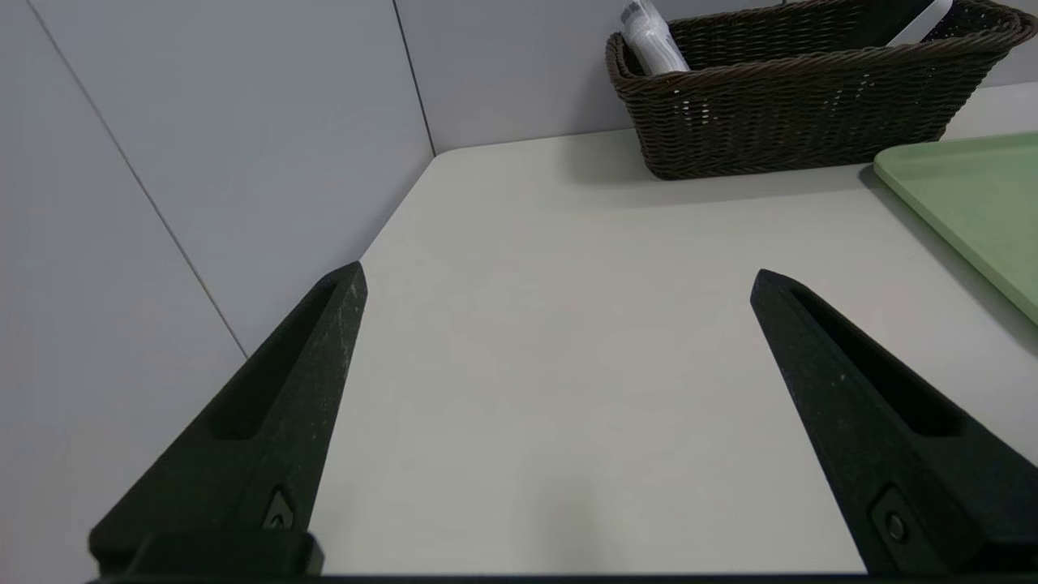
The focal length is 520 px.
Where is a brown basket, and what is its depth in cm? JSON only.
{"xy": [803, 113], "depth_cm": 41.2}
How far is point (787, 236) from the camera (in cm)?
37.0
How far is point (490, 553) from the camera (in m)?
0.216
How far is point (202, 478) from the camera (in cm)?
6.7
